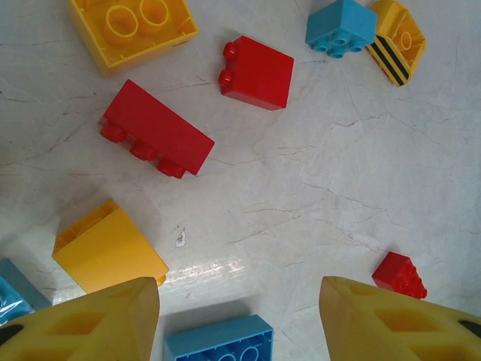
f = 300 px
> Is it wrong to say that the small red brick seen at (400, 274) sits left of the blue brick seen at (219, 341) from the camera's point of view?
Yes
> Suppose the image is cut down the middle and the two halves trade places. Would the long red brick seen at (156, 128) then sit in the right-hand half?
Yes
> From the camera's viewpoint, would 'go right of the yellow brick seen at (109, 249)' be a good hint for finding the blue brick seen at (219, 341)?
Yes
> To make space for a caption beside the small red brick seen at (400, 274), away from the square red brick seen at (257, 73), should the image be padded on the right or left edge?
Right
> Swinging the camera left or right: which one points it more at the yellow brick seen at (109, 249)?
Left
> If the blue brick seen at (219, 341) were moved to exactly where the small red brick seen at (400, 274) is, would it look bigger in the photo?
No
